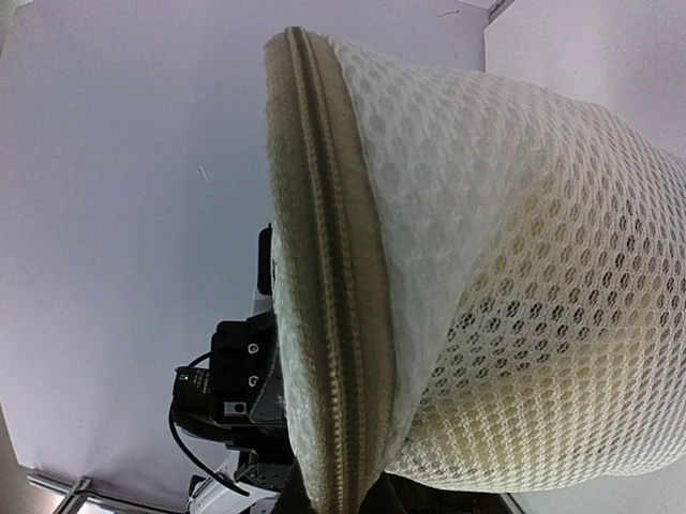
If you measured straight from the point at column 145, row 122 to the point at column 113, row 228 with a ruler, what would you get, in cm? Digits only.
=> 18.3
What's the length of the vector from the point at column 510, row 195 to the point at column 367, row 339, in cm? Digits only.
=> 4.7
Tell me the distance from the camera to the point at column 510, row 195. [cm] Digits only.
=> 7.6
